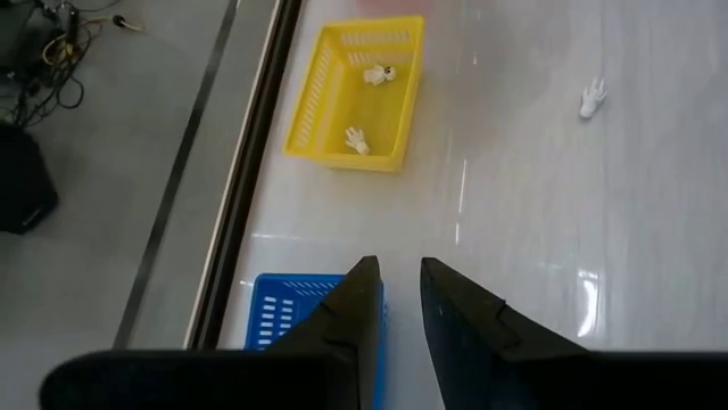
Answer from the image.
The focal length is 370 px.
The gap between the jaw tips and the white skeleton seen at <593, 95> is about 12.0 inches.
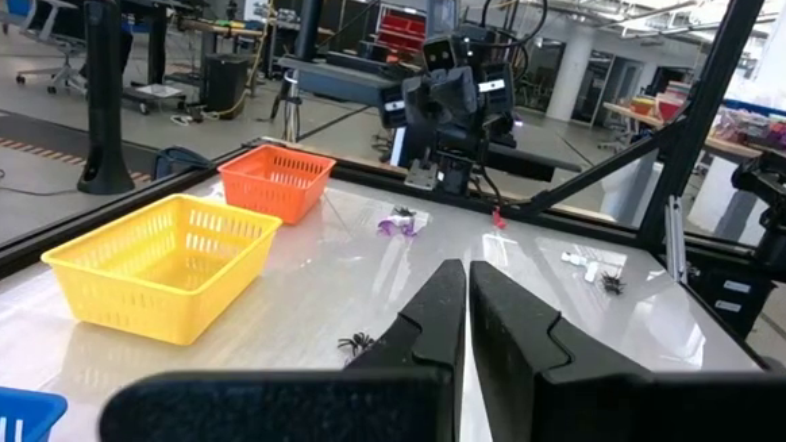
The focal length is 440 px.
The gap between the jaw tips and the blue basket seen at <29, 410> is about 8.7 inches.
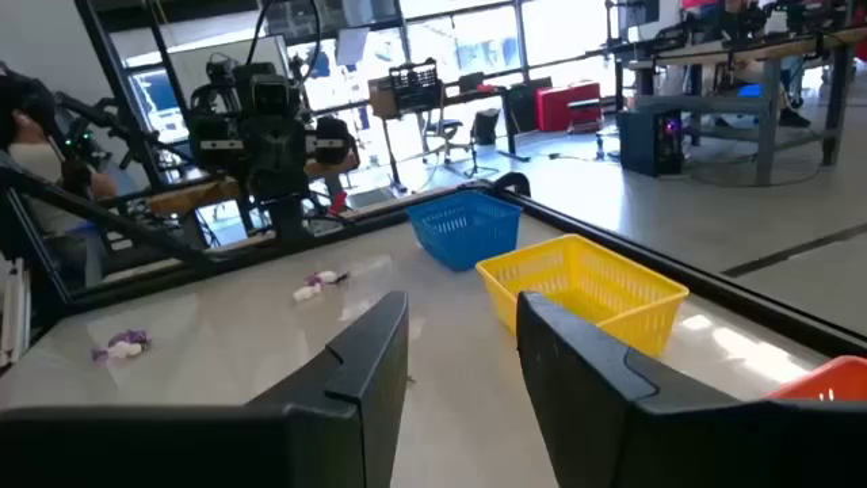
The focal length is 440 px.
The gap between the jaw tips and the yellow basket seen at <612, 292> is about 12.7 inches.
